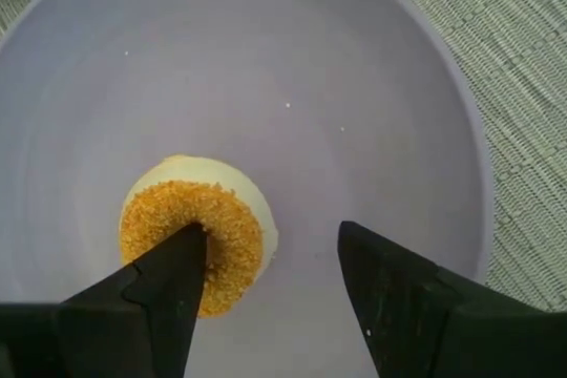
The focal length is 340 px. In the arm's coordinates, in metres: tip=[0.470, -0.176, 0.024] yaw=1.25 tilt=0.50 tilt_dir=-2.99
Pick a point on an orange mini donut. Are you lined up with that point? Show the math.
Orange mini donut: pixel (233, 233)
Where the gripper would land: (273, 247)
Offset right in the picture ≈ -0.011 m
Offset up in the picture ≈ 0.005 m
Picture right, in the arm's axes = (cos(yaw), sin(yaw)) = (cos(1.25), sin(1.25)) = (0.315, 0.949)
Picture up, in the arm's axes = (-sin(yaw), cos(yaw)) = (-0.949, 0.315)
Move = offset right · picture right + offset up · picture up = -0.011 · (0.315, 0.949) + 0.005 · (-0.949, 0.315) = (-0.008, -0.009) m
Target = tip + move = (0.470, -0.176) + (-0.008, -0.009) = (0.462, -0.185) m
Distance to move = √((-0.008)² + (-0.009)²) = 0.012 m
Lined up (within 0.02 m)? 0.012 < 0.02, so yes
